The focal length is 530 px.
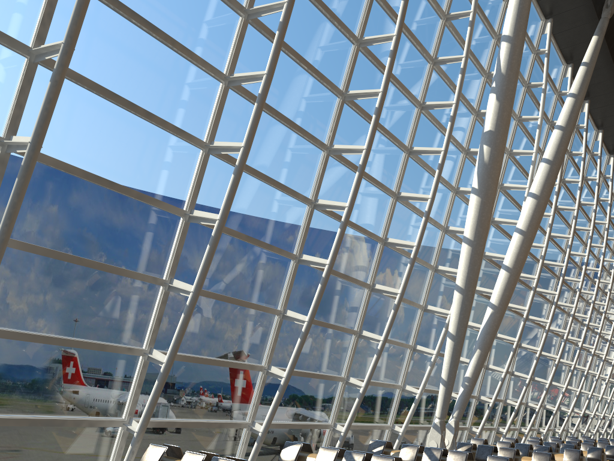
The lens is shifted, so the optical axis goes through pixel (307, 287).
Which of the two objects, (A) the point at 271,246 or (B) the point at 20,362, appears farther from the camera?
(A) the point at 271,246

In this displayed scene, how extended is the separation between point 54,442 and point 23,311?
1960 mm

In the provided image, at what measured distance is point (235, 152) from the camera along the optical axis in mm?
7857

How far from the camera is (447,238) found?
14.8 metres

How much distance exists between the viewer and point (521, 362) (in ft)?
70.0

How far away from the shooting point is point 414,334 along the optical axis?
1436 centimetres

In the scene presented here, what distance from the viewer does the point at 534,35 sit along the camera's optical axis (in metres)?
16.6

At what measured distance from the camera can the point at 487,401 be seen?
1814 centimetres

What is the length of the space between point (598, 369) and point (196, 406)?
29941 millimetres

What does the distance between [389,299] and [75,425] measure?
794 cm

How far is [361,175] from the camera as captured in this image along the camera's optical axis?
9733mm

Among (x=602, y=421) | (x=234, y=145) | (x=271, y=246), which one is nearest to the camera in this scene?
(x=234, y=145)

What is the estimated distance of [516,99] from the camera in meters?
16.5

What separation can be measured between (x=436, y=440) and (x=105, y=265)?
909 centimetres

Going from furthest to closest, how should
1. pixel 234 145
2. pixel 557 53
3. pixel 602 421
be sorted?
pixel 602 421, pixel 557 53, pixel 234 145

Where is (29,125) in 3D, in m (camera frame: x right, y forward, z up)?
(-3.38, 6.42, 1.98)

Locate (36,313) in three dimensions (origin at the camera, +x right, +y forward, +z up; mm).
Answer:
(-3523, 6895, -335)

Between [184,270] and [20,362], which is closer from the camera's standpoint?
[20,362]

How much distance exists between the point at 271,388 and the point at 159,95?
227 inches

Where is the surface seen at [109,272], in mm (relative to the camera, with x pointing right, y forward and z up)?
(-2786, 7454, 222)

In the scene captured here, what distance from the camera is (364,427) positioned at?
43.4ft

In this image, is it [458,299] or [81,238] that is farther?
[458,299]

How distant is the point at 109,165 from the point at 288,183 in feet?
11.6
